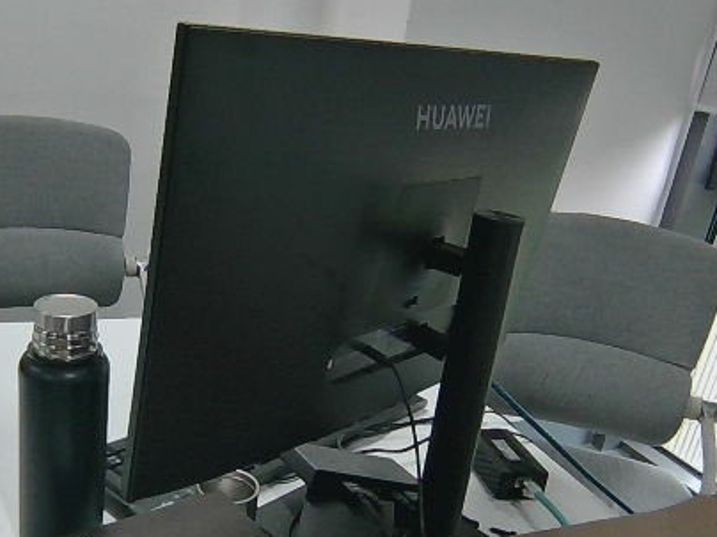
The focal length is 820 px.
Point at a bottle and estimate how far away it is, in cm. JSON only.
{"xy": [63, 374], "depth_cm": 62.9}
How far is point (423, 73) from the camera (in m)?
0.583
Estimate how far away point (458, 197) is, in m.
0.678
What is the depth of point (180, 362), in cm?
53.3
